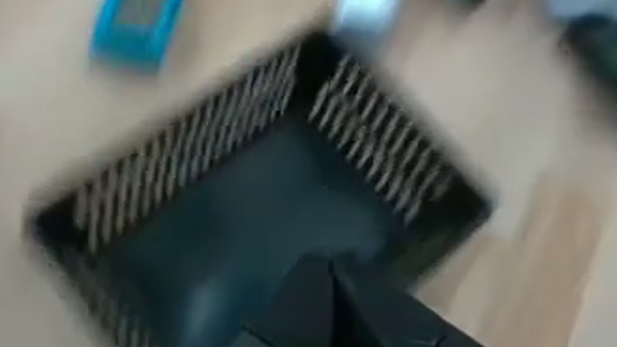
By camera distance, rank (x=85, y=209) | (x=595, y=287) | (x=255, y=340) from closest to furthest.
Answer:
1. (x=255, y=340)
2. (x=85, y=209)
3. (x=595, y=287)

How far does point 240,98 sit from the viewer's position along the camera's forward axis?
0.265m

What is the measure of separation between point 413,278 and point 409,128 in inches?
2.56

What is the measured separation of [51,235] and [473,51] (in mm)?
244

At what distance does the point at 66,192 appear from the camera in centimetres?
21.7

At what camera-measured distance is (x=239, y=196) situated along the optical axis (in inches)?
11.28

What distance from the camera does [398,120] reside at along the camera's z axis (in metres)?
0.270

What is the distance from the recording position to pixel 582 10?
360 mm

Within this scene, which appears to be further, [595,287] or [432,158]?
[595,287]

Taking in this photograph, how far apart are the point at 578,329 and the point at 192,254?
0.192m

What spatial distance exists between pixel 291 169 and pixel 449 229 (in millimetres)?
80

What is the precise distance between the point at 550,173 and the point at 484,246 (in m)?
0.060

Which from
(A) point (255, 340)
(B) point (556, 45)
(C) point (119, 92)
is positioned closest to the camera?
(A) point (255, 340)

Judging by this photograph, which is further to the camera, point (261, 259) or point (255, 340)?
point (261, 259)

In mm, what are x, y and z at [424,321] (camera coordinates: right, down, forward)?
(14, 19, 77)

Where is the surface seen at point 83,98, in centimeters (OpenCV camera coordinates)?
(-10.8, -3.6, 28.6)

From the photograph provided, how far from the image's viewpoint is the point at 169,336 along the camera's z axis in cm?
25.9

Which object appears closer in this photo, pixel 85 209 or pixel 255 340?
pixel 255 340

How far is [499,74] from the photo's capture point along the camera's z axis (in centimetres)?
34.6

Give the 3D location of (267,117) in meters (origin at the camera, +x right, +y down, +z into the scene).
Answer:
(-0.021, -0.028, 0.297)

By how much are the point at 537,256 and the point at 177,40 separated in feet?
0.699

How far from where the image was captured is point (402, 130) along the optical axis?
272mm

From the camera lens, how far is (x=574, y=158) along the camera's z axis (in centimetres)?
33.8
